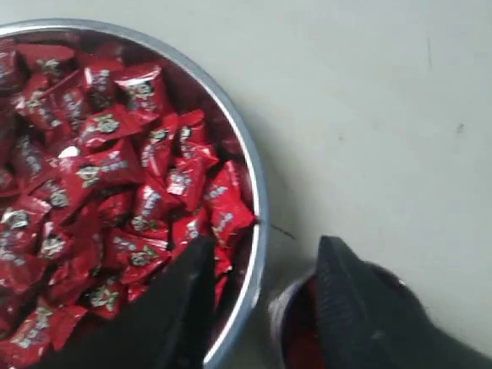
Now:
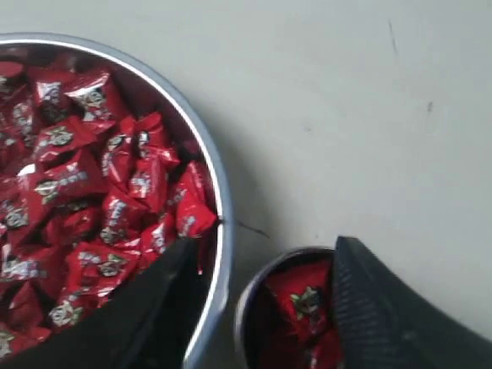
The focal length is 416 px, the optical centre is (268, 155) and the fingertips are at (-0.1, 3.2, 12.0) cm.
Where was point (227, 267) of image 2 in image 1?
[261, 266]
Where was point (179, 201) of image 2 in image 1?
[216, 197]
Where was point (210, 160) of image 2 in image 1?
[250, 160]
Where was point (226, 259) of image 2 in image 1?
[260, 258]
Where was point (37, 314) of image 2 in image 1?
[75, 292]
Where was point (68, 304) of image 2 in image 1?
[105, 287]
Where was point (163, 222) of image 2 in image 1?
[197, 216]
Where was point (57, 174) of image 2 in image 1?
[99, 160]
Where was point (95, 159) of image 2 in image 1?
[135, 149]
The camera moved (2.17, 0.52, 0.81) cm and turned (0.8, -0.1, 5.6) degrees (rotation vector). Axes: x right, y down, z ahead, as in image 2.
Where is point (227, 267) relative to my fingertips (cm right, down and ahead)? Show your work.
In image 1: (261, 266)
Lens distortion: small
With the camera's turn undone = (261, 266) rotated by (-0.8, 0.1, -5.6) degrees = (273, 272)
Shift in x = 273 - 227 = 46 px
Pixels from centre = 273 - 268 = 5 px
Depth = (focal length * move right - pixels from centre * move ahead) / shift = (416 * 2.17 - 5 * 0.81) / 46 = (902.72 - 4.05) / 46 = 898.67 / 46 = 19.5 cm
Right of the camera = (x - centre x) * depth / focal length = (227 - 268) * 19.5 / 416 = -1.9 cm
Down from the camera = (y - centre y) * depth / focal length = (267 - 155) * 19.5 / 416 = 5.2 cm
From the fingertips = (right, down, depth) - fingertips = (-1.9, 5.2, 19.5) - (-0.1, 3.2, 12.0) = (-1.8, 2.0, 7.5) cm
Between the fingers? no
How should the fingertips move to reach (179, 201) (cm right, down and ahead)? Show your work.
In image 1: (216, 197)
Lens distortion: small
With the camera's turn undone = (216, 197) rotated by (-0.8, 0.1, -5.6) degrees = (221, 208)
Shift in x = 221 - 179 = 42 px
Pixels from centre = 221 - 268 = -47 px
Depth = (focal length * move right - pixels from centre * move ahead) / shift = (416 * 2.17 - (-47) * 0.81) / 42 = (902.72 - (-38.07)) / 42 = 940.79 / 42 = 22.4 cm
Right of the camera = (x - centre x) * depth / focal length = (179 - 268) * 22.4 / 416 = -4.8 cm
Down from the camera = (y - centre y) * depth / focal length = (201 - 155) * 22.4 / 416 = 2.5 cm
From the fingertips = (right, down, depth) - fingertips = (-4.8, 2.5, 22.4) - (-0.1, 3.2, 12.0) = (-4.7, -0.7, 10.4) cm
Between the fingers? no
